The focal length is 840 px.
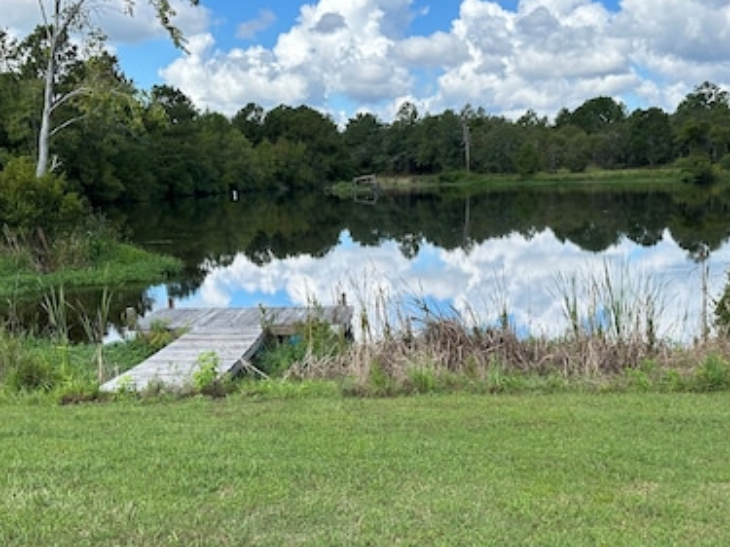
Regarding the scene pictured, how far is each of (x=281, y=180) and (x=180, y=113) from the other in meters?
13.8

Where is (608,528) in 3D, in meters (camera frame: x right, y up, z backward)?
(1.02, -1.06, -3.39)

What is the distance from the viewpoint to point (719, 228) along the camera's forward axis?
27435 mm

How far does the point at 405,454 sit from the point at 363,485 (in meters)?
0.60

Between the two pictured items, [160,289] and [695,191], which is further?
[695,191]

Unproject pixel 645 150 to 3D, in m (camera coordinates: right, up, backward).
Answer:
(26.70, 11.60, -80.12)

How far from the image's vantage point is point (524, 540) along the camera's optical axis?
3.30m

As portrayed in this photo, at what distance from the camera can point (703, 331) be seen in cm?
802

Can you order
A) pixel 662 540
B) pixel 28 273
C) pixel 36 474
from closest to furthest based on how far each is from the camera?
pixel 662 540 → pixel 36 474 → pixel 28 273

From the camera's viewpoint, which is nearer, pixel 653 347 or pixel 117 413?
pixel 117 413

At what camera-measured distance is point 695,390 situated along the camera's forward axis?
6.61 meters

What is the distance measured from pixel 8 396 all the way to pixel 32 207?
13.3 meters

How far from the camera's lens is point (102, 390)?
692cm

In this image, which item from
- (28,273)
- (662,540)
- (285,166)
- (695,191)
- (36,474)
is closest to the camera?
(662,540)

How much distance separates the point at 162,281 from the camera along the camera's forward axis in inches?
779

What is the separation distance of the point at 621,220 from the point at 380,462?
1164 inches

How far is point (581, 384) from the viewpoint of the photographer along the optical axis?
6847 millimetres

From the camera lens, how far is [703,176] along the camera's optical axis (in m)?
67.7

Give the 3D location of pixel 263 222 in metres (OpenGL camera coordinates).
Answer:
(-4.49, 2.21, -37.97)

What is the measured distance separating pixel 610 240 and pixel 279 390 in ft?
66.3

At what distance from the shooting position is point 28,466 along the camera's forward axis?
4.38m

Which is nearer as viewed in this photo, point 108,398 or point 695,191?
point 108,398

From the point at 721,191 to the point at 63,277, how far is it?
150ft
